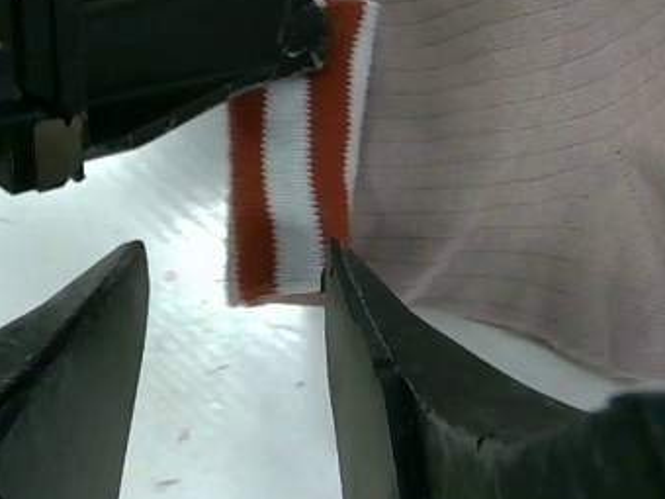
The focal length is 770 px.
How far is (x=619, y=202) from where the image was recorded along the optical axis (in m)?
0.18

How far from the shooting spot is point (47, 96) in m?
0.10

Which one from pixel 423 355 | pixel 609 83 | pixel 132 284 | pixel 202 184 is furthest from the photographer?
pixel 202 184

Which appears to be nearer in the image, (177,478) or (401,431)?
(401,431)

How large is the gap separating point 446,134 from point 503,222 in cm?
2.5

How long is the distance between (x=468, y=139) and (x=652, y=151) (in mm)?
40

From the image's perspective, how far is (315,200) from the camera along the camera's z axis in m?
0.19

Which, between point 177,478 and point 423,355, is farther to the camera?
point 177,478

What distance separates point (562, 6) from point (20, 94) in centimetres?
13.1

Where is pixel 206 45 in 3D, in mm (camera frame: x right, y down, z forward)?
(-24, -39, 145)

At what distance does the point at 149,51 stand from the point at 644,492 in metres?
0.12

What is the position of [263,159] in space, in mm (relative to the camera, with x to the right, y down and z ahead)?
(-18, -23, 191)

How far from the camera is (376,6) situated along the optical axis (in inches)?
7.39

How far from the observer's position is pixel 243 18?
150 mm

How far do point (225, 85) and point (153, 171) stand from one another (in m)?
0.06

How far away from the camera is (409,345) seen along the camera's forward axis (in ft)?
0.32

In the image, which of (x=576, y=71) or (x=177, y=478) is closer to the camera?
(x=576, y=71)

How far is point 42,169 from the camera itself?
0.09 metres

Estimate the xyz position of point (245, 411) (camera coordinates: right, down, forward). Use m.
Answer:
(-0.023, 0.042, 0.205)

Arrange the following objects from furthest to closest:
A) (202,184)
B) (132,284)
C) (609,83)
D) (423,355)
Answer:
(202,184), (609,83), (132,284), (423,355)

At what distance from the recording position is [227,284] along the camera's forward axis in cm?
20.3

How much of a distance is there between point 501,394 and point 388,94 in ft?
0.39

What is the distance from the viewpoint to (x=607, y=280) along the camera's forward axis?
7.14 inches
